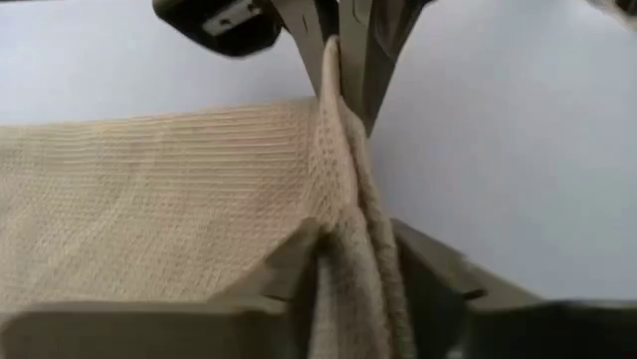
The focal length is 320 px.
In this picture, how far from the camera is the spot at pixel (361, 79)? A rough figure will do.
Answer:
4 in.
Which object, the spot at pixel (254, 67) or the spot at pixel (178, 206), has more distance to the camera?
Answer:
The spot at pixel (254, 67).
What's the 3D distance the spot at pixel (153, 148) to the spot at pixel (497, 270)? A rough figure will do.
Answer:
7 in.
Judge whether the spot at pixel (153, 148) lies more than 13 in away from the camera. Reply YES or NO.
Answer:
NO.
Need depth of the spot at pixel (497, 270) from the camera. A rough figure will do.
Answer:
5 in.
